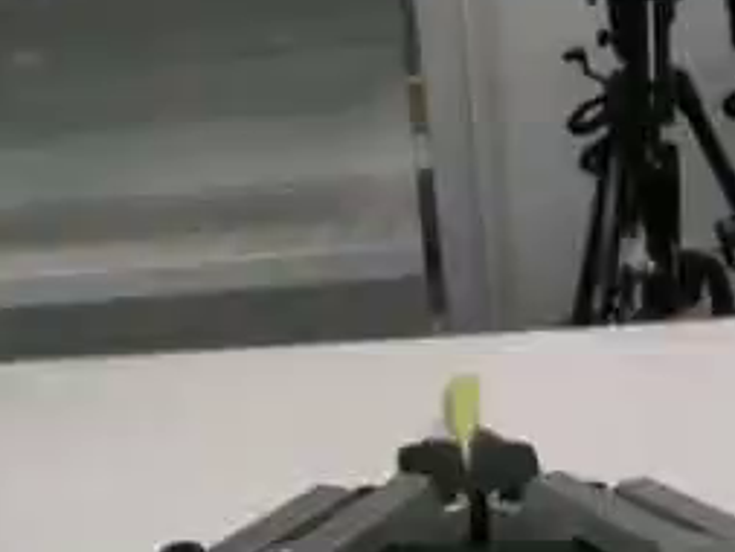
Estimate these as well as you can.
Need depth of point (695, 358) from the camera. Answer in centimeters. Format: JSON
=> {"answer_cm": 53.1}
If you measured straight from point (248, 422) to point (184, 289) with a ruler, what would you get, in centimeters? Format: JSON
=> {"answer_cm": 61.2}
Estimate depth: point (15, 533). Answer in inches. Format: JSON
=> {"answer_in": 18.1}
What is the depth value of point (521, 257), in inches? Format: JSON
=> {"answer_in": 62.4}
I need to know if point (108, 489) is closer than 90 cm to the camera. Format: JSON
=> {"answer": true}
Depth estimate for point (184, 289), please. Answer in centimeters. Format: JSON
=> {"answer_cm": 113.2}
